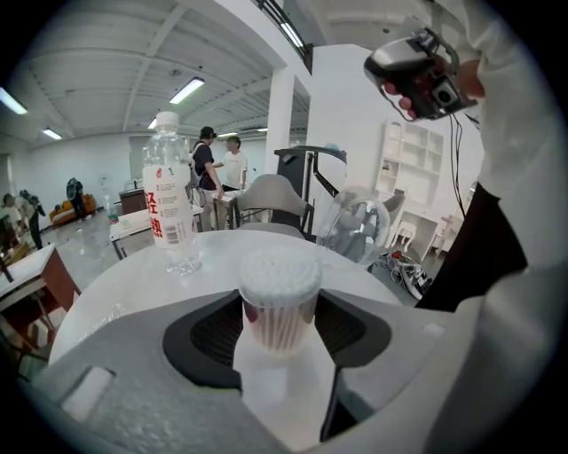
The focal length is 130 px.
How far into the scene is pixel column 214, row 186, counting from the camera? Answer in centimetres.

158.7 centimetres

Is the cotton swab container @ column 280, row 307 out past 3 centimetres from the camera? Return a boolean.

true

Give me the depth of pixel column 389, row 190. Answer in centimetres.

173.2 centimetres

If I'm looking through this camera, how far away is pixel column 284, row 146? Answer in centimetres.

172.7 centimetres

